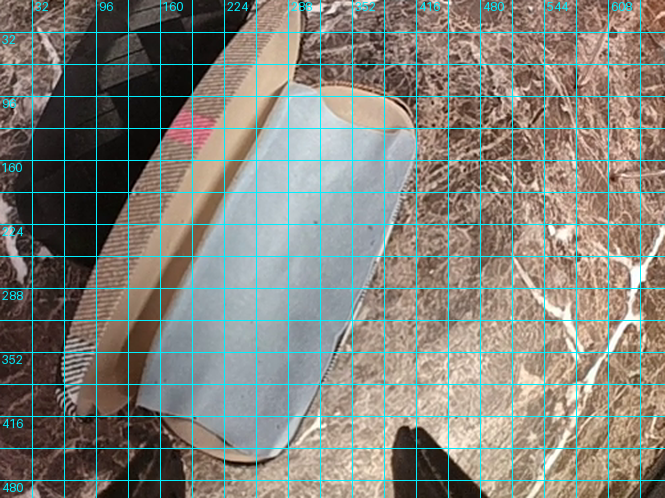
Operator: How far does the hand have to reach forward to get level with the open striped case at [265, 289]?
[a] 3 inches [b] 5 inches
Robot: [a] 3 inches
